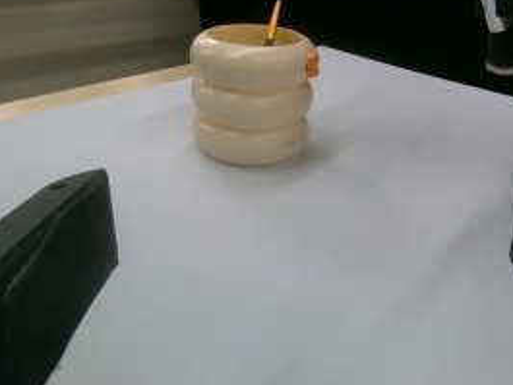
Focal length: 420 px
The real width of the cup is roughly 97 mm.
